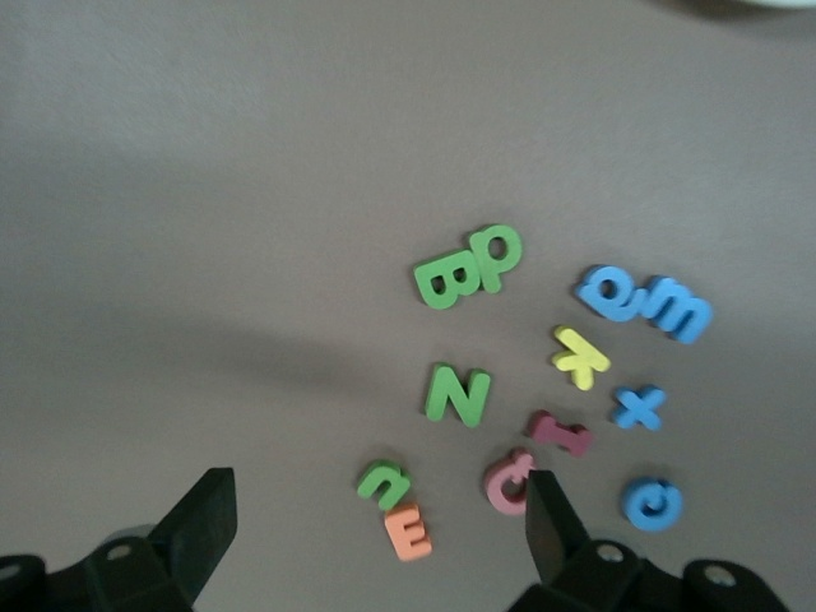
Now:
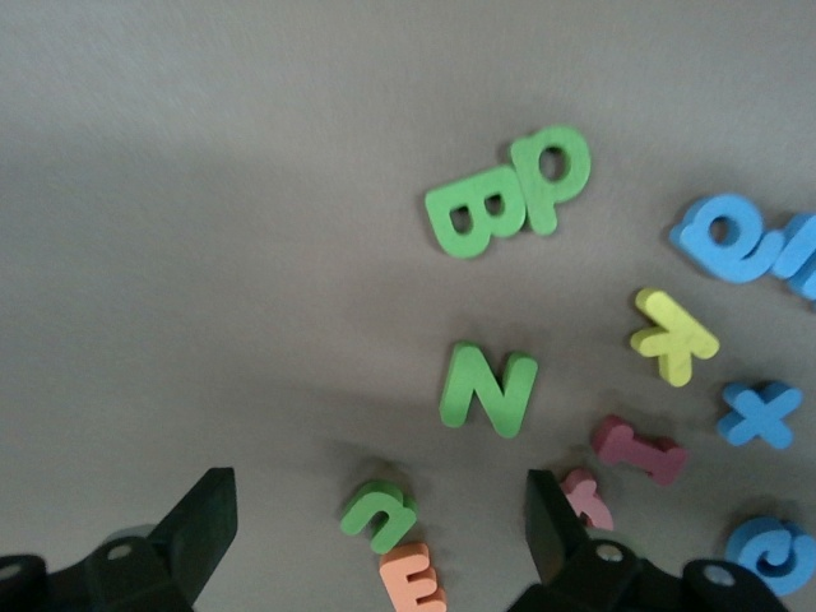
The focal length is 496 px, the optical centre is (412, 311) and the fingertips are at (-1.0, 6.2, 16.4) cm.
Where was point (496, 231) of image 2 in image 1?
[461, 291]
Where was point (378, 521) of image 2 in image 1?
[383, 487]
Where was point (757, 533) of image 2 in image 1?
[641, 487]
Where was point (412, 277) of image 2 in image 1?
[405, 320]
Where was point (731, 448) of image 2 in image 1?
[621, 430]
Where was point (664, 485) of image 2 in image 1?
[578, 457]
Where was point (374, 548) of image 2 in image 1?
[380, 506]
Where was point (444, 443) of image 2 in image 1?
[428, 432]
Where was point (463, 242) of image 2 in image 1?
[440, 299]
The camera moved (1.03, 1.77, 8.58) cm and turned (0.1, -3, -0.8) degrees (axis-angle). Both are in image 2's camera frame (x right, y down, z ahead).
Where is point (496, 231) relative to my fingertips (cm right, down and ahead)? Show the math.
Match in image 1: (461, 291)
Lens distortion: small
Corrected for the turn = (461, 291) rotated by (-0.1, 3, 0.8) degrees = (488, 293)
Disparity in y = 293 - 231 = 62 px
Pixels from centre = 293 - 311 = -18 px
Depth = (focal length * move down - pixels from centre * move ahead) / disparity = (496 * 1.77 - (-18) * 8.58) / 62 = (877.92 - (-154.44)) / 62 = 1032.36 / 62 = 16.7 cm
Right of the camera = (x - centre x) * depth / focal length = (496 - 412) * 16.7 / 496 = 2.8 cm
Down from the camera = (y - centre y) * depth / focal length = (231 - 311) * 16.7 / 496 = -2.7 cm
From the fingertips = (right, down, depth) - fingertips = (2.8, -2.7, 16.7) - (-1.0, 6.2, 16.4) = (3.8, -8.9, 0.3) cm
Between the fingers? no
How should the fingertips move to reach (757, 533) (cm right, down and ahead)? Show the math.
Match in image 1: (641, 487)
Lens distortion: small
Corrected for the turn = (641, 487) rotated by (-0.1, 3, 0.8) degrees = (671, 496)
Disparity in x = 671 - 757 = -86 px
Pixels from centre = 671 - 412 = 259 px
Depth = (focal length * move right - pixels from centre * move ahead) / disparity = (496 * 1.03 - 259 * 8.58) / (-86) = (510.88 - 2222.22) / (-86) = -1711.34 / (-86) = 19.9 cm
Right of the camera: about 14.0 cm
Down from the camera: about 9.0 cm
From the fingertips = (right, down, depth) - fingertips = (14.0, 9.0, 19.9) - (-1.0, 6.2, 16.4) = (15.0, 2.8, 3.5) cm
Between the fingers? no
